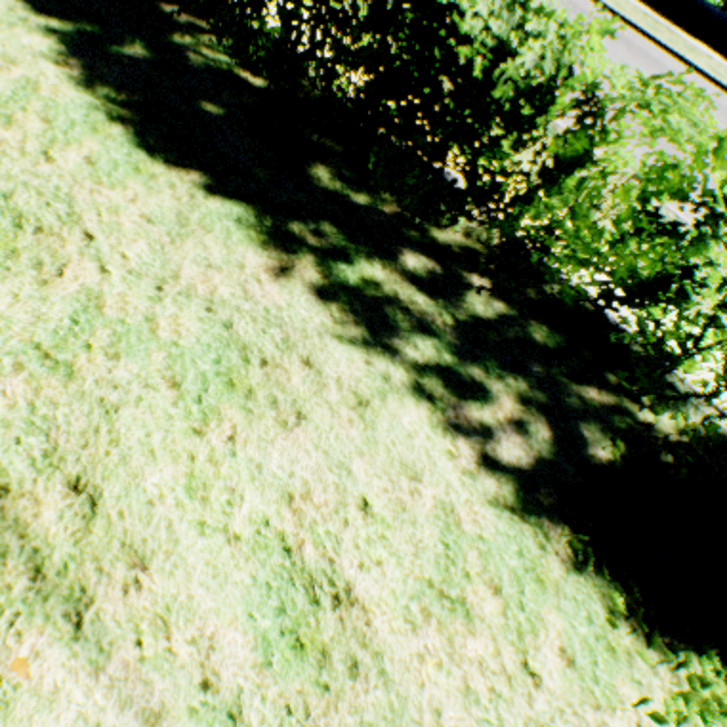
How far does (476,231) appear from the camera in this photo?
17.9 feet

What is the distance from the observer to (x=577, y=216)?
4.41 meters

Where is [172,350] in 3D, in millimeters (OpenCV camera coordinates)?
(-1066, -80, 3267)

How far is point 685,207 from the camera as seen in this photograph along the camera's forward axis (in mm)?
8453

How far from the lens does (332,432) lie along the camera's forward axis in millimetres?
3497

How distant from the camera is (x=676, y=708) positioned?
3.56 metres

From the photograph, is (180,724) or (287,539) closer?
(180,724)

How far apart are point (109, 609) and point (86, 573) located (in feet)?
0.56

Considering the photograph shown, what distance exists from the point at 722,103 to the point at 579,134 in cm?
1182

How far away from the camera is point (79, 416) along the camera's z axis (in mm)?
2795

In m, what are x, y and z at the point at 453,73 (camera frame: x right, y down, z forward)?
(0.63, -2.11, 4.35)

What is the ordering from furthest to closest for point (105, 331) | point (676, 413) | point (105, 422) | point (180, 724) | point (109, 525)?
1. point (676, 413)
2. point (105, 331)
3. point (105, 422)
4. point (109, 525)
5. point (180, 724)

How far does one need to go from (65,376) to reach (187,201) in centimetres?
167

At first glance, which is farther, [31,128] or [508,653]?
[31,128]

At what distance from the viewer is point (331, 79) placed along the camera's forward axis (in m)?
4.65

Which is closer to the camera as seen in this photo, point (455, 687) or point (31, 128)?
point (455, 687)

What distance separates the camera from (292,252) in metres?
4.22

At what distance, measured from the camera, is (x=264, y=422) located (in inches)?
130

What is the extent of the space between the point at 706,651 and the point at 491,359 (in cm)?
200

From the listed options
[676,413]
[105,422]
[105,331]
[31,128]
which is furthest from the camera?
[676,413]

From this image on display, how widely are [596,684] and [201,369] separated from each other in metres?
2.55

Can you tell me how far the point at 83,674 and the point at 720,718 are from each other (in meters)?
3.23

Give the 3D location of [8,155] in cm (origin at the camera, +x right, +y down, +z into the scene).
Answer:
(-224, -131, 346)
